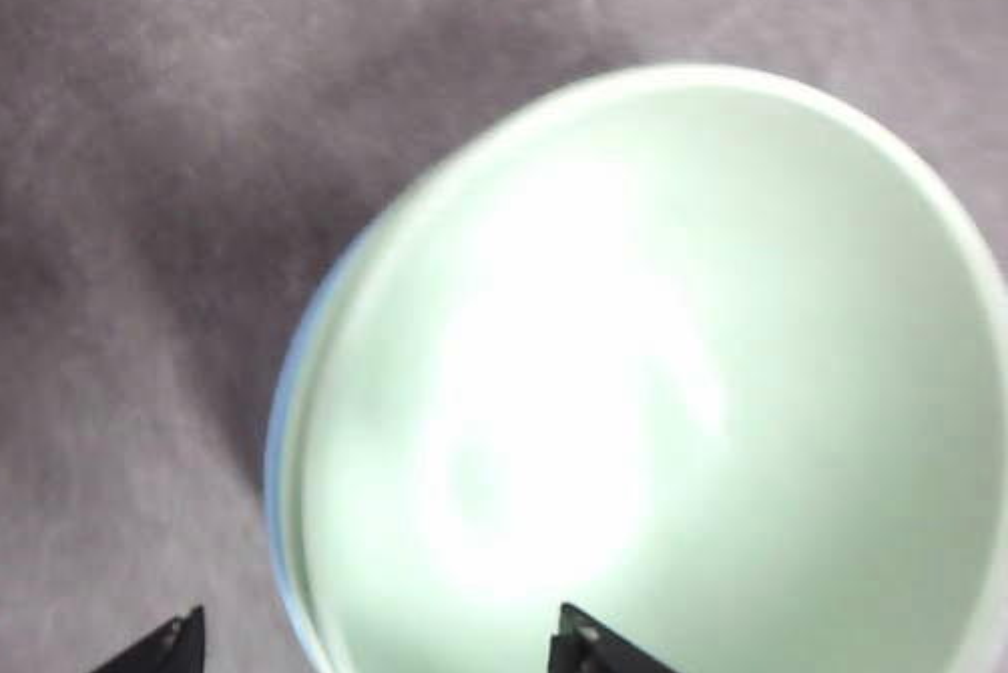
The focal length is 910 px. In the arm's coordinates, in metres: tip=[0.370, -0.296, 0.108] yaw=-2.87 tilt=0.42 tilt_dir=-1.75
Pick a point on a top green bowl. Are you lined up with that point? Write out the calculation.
Top green bowl: pixel (667, 432)
Spot straight below the gripper: (340, 600)
Offset right in the image: about 0.094 m
Offset up in the image: about 0.034 m
Image right, in the arm's axes = (cos(yaw), sin(yaw)) = (cos(-2.87), sin(-2.87)) = (-0.963, -0.268)
Image up, in the arm's axes = (-sin(yaw), cos(yaw)) = (0.268, -0.963)
Move = offset right * image right + offset up * image up = 0.094 * (-0.963, -0.268) + 0.034 * (0.268, -0.963) = (-0.081, -0.058) m
Goal = tip + move = (0.370, -0.296) + (-0.081, -0.058) = (0.289, -0.354) m
Distance to move = sqrt((-0.081)^2 + (-0.058)^2) = 0.100 m
Lined up (within 0.02 m)? 0.100 >= 0.02, so no
